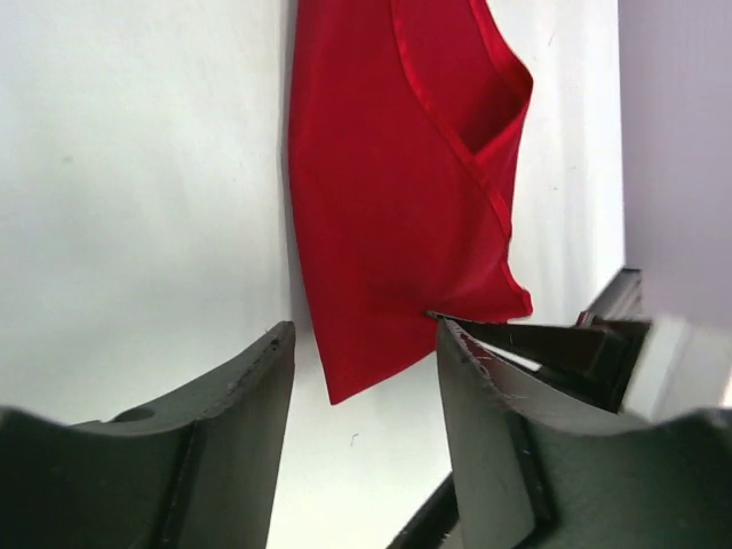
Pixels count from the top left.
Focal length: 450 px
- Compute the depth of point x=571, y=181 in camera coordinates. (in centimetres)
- Somewhere near 48.3 centimetres.
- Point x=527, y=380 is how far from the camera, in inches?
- Close to 3.7 inches.
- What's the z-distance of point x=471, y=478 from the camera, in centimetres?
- Depth: 10.4 centimetres.
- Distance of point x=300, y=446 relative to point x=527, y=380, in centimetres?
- 15.2 centimetres or so.
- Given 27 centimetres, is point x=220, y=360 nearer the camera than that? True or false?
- true
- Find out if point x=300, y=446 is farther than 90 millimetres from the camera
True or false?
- true
